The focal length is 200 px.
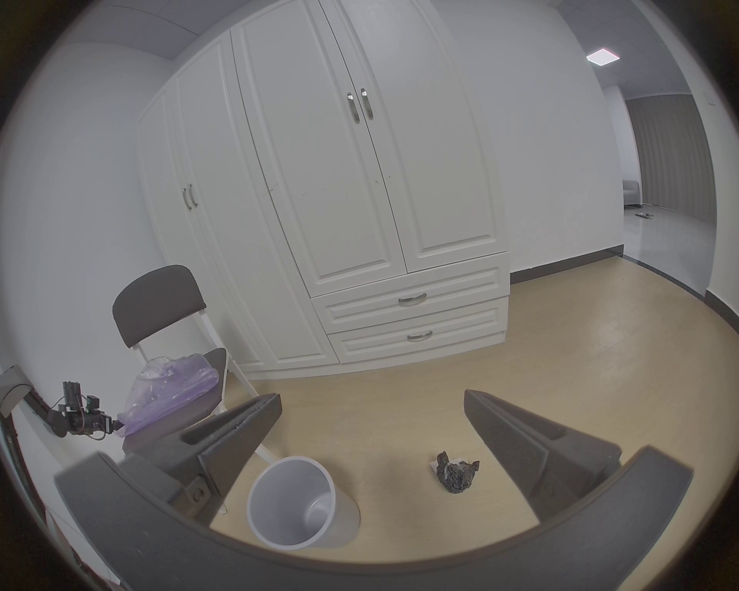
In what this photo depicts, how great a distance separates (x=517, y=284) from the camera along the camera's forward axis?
124.6cm

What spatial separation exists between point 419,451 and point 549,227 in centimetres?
154.1

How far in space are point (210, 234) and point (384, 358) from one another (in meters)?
0.974

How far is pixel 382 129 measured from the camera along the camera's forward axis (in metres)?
0.524

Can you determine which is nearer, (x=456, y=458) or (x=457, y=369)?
(x=456, y=458)

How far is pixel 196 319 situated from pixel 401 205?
1231mm

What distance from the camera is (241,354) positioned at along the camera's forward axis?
0.998 metres

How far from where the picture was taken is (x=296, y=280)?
77.4 cm

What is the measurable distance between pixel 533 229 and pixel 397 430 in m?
1.436

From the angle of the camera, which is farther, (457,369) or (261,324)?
(261,324)

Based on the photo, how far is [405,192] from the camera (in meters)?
0.608

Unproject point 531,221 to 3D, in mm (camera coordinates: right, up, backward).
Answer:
(1071, 498, -1052)

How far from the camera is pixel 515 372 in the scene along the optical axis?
668 mm

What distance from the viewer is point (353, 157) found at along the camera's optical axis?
57.1cm

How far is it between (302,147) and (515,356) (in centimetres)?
117.1

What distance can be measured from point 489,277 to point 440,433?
1.926 feet

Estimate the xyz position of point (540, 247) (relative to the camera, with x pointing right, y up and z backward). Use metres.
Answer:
(1.200, 0.343, -1.113)

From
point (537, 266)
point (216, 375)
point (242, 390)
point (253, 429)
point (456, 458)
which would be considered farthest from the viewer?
point (537, 266)

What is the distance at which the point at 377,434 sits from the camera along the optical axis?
2.088 feet

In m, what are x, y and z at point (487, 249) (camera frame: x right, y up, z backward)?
(0.429, 0.171, -0.654)

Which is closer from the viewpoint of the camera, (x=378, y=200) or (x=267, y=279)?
(x=378, y=200)

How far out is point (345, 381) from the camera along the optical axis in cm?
94.1

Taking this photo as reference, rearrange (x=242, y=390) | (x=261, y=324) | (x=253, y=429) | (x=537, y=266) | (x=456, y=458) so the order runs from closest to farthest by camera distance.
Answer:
(x=253, y=429) < (x=456, y=458) < (x=261, y=324) < (x=242, y=390) < (x=537, y=266)
